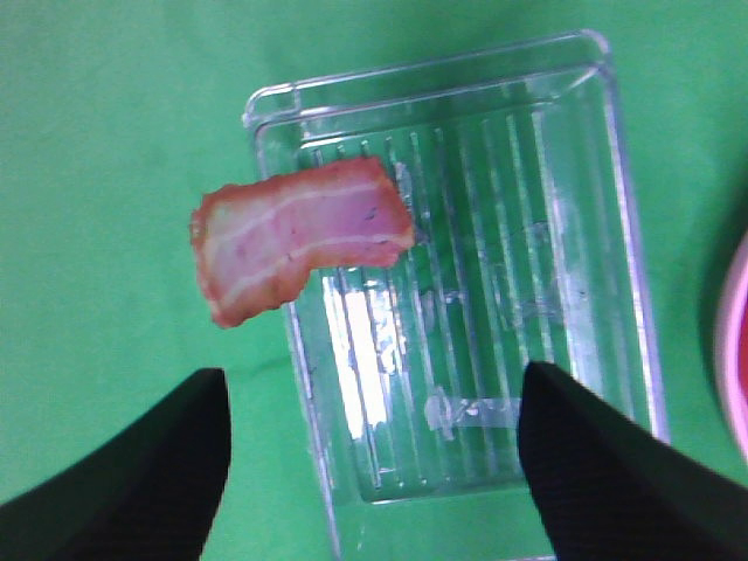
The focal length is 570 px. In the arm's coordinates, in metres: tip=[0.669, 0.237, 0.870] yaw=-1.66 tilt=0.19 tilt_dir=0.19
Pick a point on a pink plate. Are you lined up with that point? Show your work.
Pink plate: at (731, 345)
Where the gripper would land: (382, 272)
Offset right in the picture: about 0.149 m
Offset up in the picture: about -0.027 m
Picture right, in the arm's axes = (cos(yaw), sin(yaw)) = (cos(-1.66), sin(-1.66)) = (-0.089, -0.996)
Picture up, in the arm's axes = (-sin(yaw), cos(yaw)) = (0.996, -0.089)
Move = offset right * picture right + offset up * picture up = 0.149 * (-0.089, -0.996) + (-0.027) * (0.996, -0.089) = (-0.040, -0.146) m
Target = tip + move = (0.669, 0.237) + (-0.040, -0.146) = (0.629, 0.091) m
Length of the move = sqrt((-0.040)^2 + (-0.146)^2) = 0.151 m
Lined up (within 0.02 m)? 0.151 >= 0.02, so no
